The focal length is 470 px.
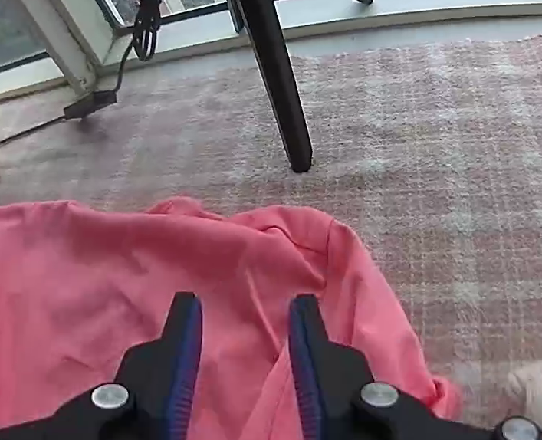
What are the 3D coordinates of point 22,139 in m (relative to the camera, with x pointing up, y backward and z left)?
(0.077, -0.415, 0.244)

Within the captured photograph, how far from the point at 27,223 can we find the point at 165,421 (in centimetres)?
28.8

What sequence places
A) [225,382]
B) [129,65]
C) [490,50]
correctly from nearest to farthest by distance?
[225,382] → [490,50] → [129,65]

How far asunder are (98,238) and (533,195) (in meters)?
0.255

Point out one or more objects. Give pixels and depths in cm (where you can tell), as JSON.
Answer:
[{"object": "pink garment", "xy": [59, 325], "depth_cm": 25.6}, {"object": "ring-light tripod", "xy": [274, 57]}]

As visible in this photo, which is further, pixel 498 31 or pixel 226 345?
pixel 498 31

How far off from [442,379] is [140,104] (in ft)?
1.032

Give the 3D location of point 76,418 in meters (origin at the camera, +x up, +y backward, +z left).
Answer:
(-0.035, -0.072, 0.033)

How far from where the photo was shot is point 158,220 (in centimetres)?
26.2

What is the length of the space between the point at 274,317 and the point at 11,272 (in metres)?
0.193

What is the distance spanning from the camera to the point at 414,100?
11.49 inches

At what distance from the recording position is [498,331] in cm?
19.4

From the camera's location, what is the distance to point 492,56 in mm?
293

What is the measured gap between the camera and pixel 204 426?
0.205 metres

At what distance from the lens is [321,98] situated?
31.8cm

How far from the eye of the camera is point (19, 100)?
46.4cm

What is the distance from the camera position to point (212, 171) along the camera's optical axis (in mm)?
307

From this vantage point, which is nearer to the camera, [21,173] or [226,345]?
[226,345]
